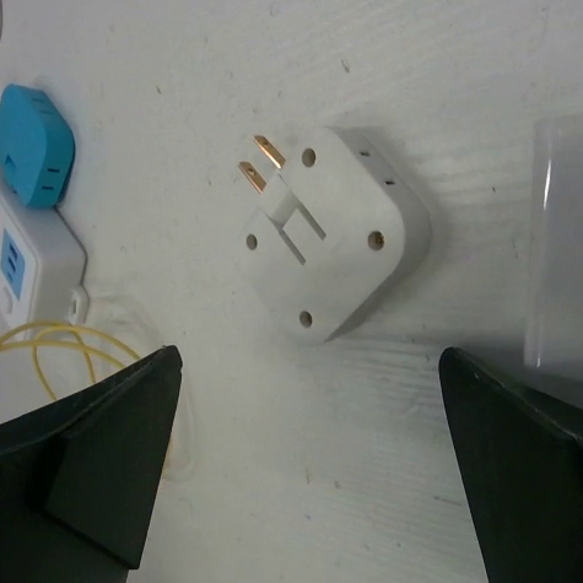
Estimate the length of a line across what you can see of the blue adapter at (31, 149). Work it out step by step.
Real size ≈ 6.4 cm
Opposite edges: (19, 198), (45, 94)
Size in pixels = sqrt((45 - 19)^2 + (198 - 94)^2) = 107 px
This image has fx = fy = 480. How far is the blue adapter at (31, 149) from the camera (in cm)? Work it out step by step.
Depth = focal length * real size / size in pixels = 480 * 6.4 / 107 = 28.7 cm
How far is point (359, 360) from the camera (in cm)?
17.5
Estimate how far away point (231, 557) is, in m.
0.253
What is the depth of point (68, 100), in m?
0.278
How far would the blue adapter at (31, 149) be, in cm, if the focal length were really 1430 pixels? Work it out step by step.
Depth = focal length * real size / size in pixels = 1430 * 6.4 / 107 = 85.5 cm
